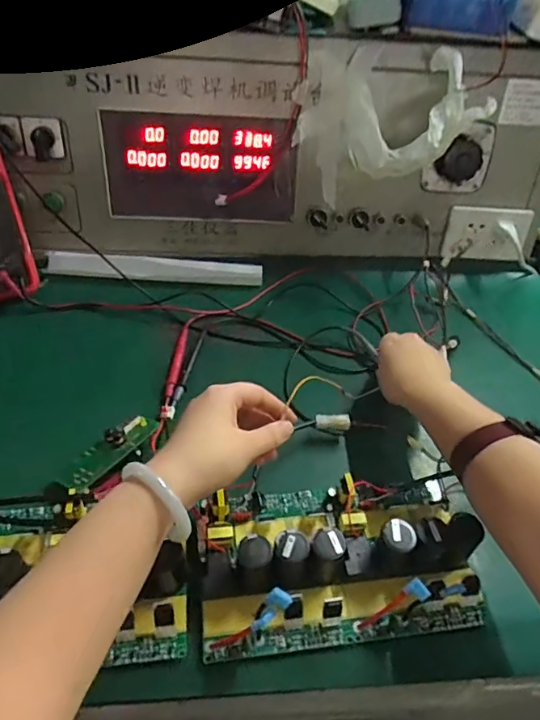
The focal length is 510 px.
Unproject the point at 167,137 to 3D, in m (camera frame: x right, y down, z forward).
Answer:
(-0.132, -0.287, 0.656)

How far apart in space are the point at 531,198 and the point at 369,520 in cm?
49.8

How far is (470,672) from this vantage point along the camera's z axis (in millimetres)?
414

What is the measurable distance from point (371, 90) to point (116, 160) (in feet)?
1.099

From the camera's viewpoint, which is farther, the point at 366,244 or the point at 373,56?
the point at 366,244

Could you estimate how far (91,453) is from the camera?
0.514m

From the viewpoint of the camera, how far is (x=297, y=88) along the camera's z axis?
617mm

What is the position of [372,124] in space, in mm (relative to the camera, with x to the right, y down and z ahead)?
(123, -283, 608)

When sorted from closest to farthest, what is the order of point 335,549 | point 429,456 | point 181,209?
point 335,549, point 429,456, point 181,209

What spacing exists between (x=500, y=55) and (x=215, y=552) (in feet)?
2.001

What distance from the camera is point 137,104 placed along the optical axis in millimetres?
633

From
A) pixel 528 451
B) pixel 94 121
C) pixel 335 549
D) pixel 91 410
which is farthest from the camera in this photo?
pixel 94 121

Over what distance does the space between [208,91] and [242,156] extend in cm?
8.6

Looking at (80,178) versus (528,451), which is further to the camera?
(80,178)

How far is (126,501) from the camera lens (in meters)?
0.312

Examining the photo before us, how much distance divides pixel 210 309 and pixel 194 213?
14.1cm

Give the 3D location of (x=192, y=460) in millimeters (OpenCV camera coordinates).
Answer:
(-53, 69, 346)

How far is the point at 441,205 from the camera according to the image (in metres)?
0.708

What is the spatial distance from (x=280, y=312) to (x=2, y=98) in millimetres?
429

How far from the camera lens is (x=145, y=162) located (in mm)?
669

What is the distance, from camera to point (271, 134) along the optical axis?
65.3 cm

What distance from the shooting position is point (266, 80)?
62.0 centimetres

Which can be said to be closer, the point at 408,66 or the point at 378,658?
the point at 378,658
